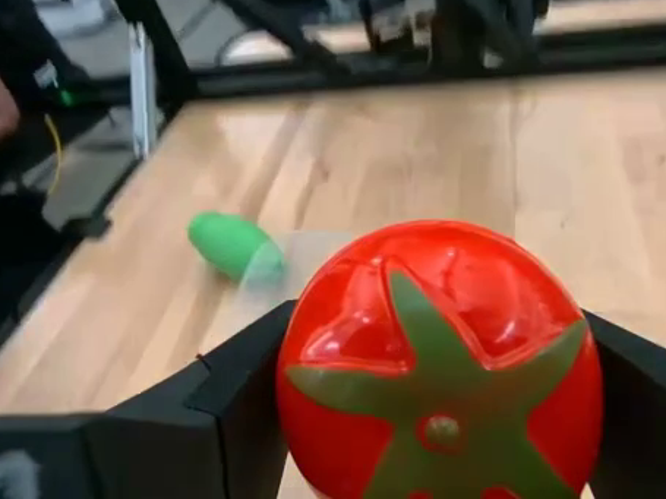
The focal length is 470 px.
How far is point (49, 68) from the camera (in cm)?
65.8
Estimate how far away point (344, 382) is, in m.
0.07
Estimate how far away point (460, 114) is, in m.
0.50
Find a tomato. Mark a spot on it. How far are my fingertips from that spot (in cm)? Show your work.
Where the fingertips would meet: at (422, 317), depth ≈ 10.9 cm
Tomato: at (441, 359), depth ≈ 6.5 cm
Ahead = object depth - fingertip depth = 6.5 - 10.9 = -4.4 cm
Right of the fingertips ≈ -0.2 cm
Down from the fingertips ≈ -0.2 cm
Total distance = √(ahead² + right² + down²) = √((-4.4)² + (-0.2)² + (-0.2)²) = 4.4 cm
